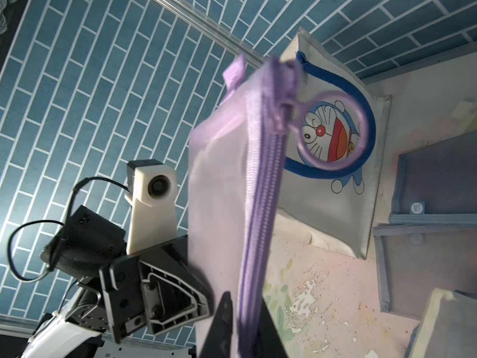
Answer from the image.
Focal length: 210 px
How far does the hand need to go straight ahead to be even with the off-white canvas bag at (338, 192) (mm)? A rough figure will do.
Approx. 240 mm.
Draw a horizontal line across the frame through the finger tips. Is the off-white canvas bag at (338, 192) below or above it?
The off-white canvas bag at (338, 192) appears above the finger tips in the frame.
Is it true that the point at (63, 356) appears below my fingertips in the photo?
Yes.
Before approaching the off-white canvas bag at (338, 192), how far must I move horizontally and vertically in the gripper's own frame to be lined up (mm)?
You'd move 168 mm to the right and 87 mm down.
